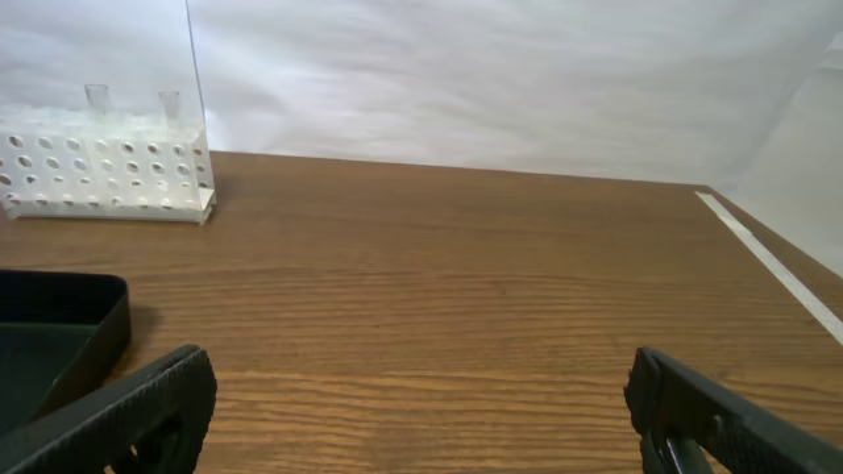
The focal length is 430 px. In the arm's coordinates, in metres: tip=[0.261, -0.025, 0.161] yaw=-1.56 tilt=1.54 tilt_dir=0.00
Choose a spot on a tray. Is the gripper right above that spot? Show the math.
Tray: at (53, 344)
Going straight down, the gripper lands: below the picture
Gap right in the picture: about -0.238 m
Gap up in the picture: about 0.146 m
Picture right, in the arm's axes = (cos(yaw), sin(yaw)) = (cos(-1.56), sin(-1.56)) = (0.011, -1.000)
Picture up, in the arm's axes = (-sin(yaw), cos(yaw)) = (1.000, 0.011)
Move = gap right * picture right + gap up * picture up = -0.238 * (0.011, -1.000) + 0.146 * (1.000, 0.011) = (0.143, 0.240) m
Target = tip + move = (0.261, -0.025) + (0.143, 0.240) = (0.404, 0.215) m
Length of the move = sqrt(0.143^2 + 0.240^2) = 0.279 m
Lined up (within 0.02 m)? 0.279 >= 0.02, so no
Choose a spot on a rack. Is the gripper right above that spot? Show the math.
Rack: at (107, 171)
Going straight down, the gripper lands: below the picture
Gap right in the picture: about -0.291 m
Gap up in the picture: about 0.308 m
Picture right, in the arm's axes = (cos(yaw), sin(yaw)) = (cos(-1.56), sin(-1.56)) = (0.011, -1.000)
Picture up, in the arm's axes = (-sin(yaw), cos(yaw)) = (1.000, 0.011)
Move = gap right * picture right + gap up * picture up = -0.291 * (0.011, -1.000) + 0.308 * (1.000, 0.011) = (0.305, 0.294) m
Target = tip + move = (0.261, -0.025) + (0.305, 0.294) = (0.566, 0.269) m
Length of the move = sqrt(0.305^2 + 0.294^2) = 0.424 m
Lined up (within 0.02 m)? 0.424 >= 0.02, so no
